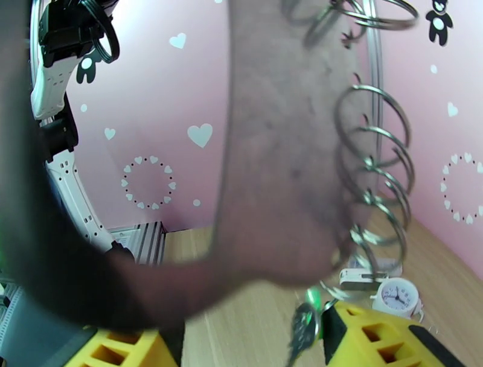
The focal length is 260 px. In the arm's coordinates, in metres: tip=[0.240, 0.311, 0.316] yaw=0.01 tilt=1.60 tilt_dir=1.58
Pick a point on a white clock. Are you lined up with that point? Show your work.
White clock: at (396, 299)
Spot straight below the gripper: below the picture
Gap right in the picture ≈ 0.243 m
Gap up in the picture ≈ 0.187 m
Picture right, in the arm's axes = (cos(yaw), sin(yaw)) = (cos(0.01), sin(0.01)) = (1.000, 0.010)
Picture up, in the arm's axes = (-sin(yaw), cos(yaw)) = (-0.010, 1.000)
Move = gap right · picture right + gap up · picture up = 0.243 · (1.000, 0.010) + 0.187 · (-0.010, 1.000) = (0.241, 0.189) m
Target = tip + move = (0.240, 0.311) + (0.241, 0.189) = (0.481, 0.500) m
Distance to move = √(0.241² + 0.189²) = 0.306 m
Lined up (within 0.02 m)? 0.306 ≥ 0.02, so no
